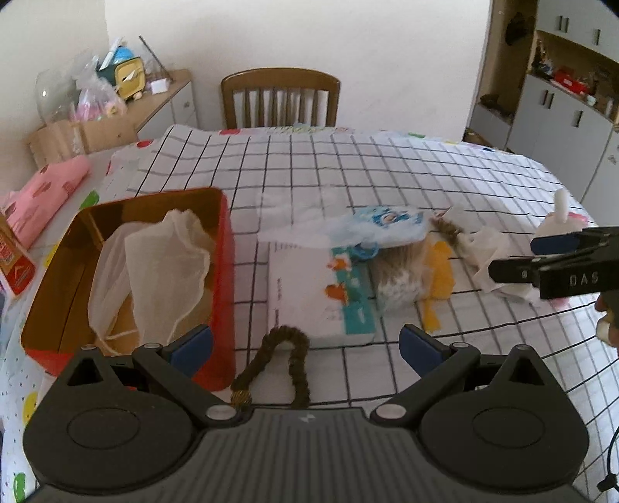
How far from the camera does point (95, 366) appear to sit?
6.9 cm

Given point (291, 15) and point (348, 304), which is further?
point (291, 15)

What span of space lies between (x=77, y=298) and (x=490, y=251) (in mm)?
450

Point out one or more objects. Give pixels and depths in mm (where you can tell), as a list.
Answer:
- red tin box (226,271)
- brown hair tie (279,360)
- wooden chair (281,97): 1021 mm
- cluttered side cabinet (128,97)
- pink towel (47,194)
- blue-printed plastic bag (371,228): 280 mm

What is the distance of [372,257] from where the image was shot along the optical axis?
255 millimetres

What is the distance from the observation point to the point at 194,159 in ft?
1.449

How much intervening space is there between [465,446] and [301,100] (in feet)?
3.772

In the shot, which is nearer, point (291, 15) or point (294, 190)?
point (294, 190)

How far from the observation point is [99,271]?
228mm

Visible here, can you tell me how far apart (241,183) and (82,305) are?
10.38 inches

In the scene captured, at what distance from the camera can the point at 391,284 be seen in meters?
0.242

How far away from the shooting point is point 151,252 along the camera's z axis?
0.190m

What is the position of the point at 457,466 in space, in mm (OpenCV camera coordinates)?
(29, 39, 38)

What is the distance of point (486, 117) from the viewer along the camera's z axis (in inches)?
89.81

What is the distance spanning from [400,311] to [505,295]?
0.447ft

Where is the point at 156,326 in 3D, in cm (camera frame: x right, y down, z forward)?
(-10.1, 4.6, 17.4)

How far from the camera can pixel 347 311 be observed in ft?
0.753
